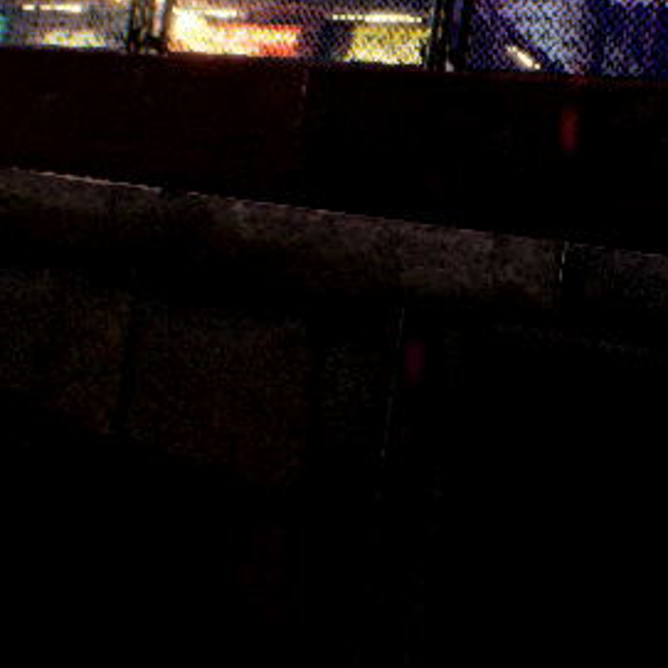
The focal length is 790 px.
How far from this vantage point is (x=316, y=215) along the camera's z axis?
3.79 m

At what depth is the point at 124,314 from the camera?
470cm

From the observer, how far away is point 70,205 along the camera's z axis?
15.2 ft

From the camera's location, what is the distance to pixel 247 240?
4015 millimetres

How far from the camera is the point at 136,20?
5.44 m

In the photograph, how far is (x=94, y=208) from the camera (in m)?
4.54
